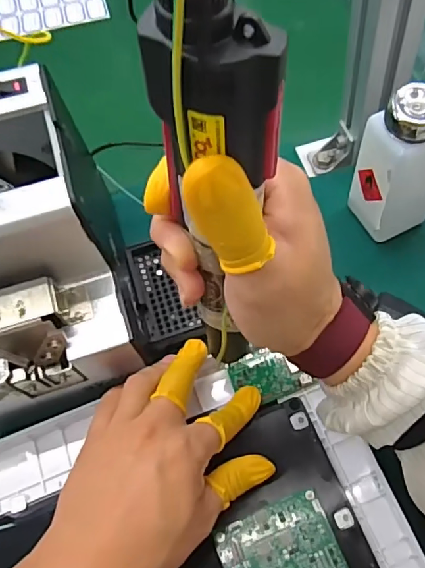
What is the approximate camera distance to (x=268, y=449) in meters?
0.33

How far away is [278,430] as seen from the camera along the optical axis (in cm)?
33.4

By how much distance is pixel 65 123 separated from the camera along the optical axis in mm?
336

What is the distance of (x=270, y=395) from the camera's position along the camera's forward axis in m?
0.35

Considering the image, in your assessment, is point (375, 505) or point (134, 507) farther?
point (375, 505)

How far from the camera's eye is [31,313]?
0.31 metres

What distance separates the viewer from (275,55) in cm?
14.8

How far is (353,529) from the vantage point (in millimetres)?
293

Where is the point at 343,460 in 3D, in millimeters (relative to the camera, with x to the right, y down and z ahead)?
(91, 123, 319)

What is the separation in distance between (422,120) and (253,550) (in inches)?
11.80

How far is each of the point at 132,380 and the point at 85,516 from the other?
0.282ft

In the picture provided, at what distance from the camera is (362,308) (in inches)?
9.58

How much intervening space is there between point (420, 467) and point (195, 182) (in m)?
0.19

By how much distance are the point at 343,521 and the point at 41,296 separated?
0.764ft

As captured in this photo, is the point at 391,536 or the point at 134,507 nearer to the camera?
the point at 134,507

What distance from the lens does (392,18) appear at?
0.34 metres

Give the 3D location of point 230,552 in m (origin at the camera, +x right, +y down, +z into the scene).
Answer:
(0.013, 0.168, 0.295)

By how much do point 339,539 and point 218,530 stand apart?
0.251ft

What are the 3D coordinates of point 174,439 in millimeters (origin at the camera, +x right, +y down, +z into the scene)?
(-20, 91, 281)

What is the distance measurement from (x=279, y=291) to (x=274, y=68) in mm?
85
